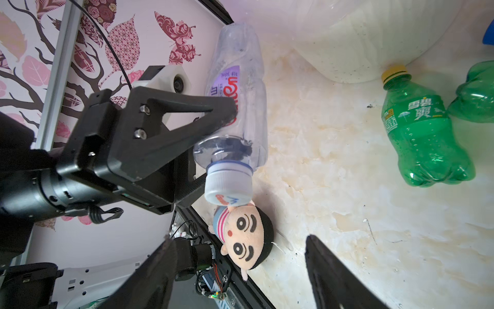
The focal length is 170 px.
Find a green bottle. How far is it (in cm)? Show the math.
Pixel: (433, 160)
Endpoints: (388, 69), (443, 182)
Span in the image = sqrt((443 - 388)**2 + (182 - 69)**2) = 126 px
True span ~ 15.9 cm
Distance from the camera = focal length * true span / span in the image = 170 * 15.9 / 126 = 21.5 cm
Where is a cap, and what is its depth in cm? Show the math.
Pixel: (229, 178)
Endpoints: (205, 182), (252, 184)
Span in the image = sqrt((252 - 205)**2 + (184 - 182)**2) = 47 px
True span ~ 3.0 cm
Distance from the camera = focal length * true span / span in the image = 170 * 3.0 / 47 = 10.9 cm
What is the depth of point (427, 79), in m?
0.257
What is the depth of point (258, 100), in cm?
13.6
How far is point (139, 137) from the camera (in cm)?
10.9
